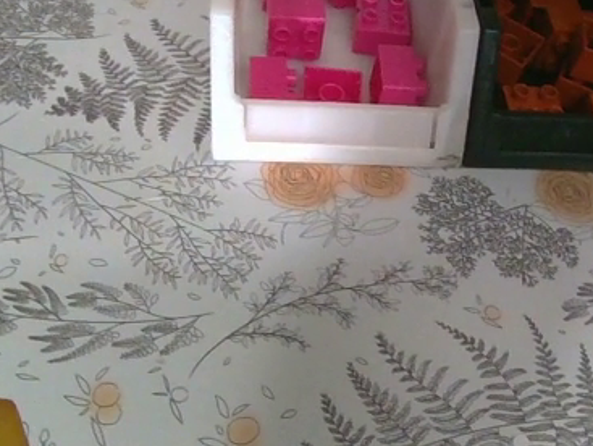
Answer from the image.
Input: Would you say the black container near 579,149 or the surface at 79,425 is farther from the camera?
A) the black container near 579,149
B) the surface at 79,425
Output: A) the black container near 579,149
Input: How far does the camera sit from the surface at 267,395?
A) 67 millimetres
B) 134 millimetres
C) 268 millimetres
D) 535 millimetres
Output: C) 268 millimetres
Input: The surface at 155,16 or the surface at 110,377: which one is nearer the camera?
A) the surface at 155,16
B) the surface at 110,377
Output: B) the surface at 110,377
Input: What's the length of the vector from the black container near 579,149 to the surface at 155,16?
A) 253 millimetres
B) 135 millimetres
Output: A) 253 millimetres
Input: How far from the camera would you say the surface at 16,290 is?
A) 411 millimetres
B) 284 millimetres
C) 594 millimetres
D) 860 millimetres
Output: B) 284 millimetres
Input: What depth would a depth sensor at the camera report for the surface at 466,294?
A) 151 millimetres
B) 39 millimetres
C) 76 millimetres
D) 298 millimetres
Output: D) 298 millimetres
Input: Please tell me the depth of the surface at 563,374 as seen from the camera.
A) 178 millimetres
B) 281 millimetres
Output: B) 281 millimetres
